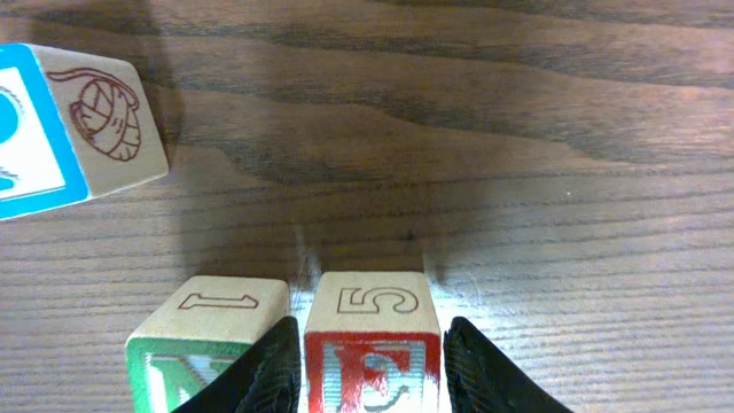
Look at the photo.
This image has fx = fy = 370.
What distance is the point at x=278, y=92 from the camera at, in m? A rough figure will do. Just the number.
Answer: 0.10
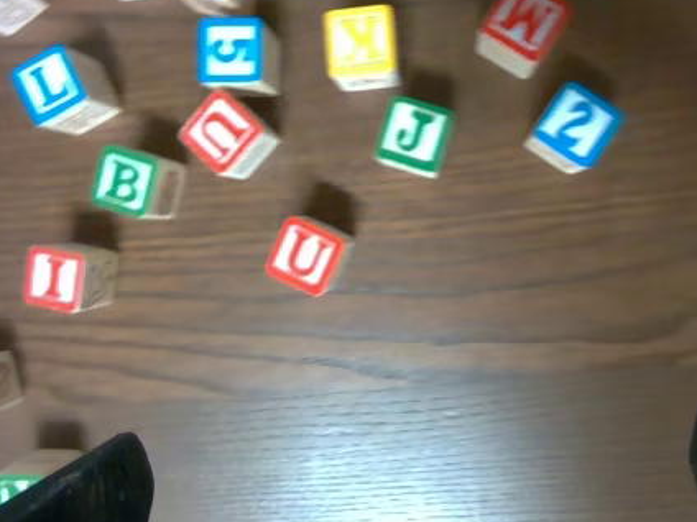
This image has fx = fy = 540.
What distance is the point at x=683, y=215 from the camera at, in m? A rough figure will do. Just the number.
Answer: 0.25
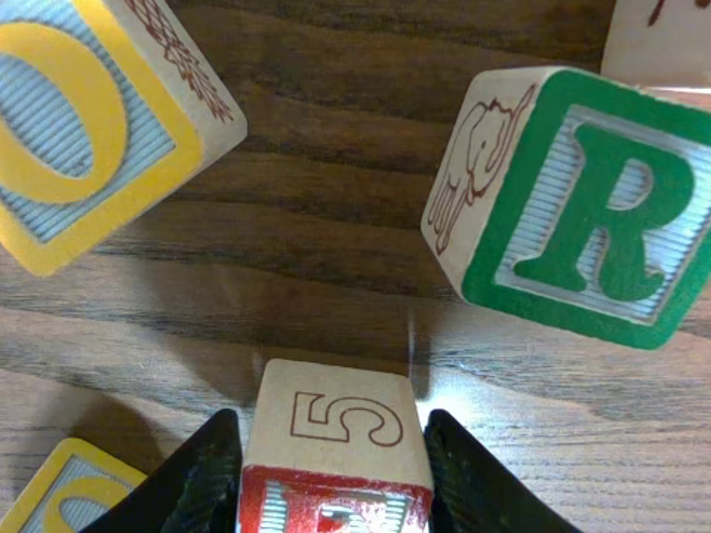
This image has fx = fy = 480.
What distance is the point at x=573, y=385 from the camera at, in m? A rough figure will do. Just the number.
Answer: 0.10
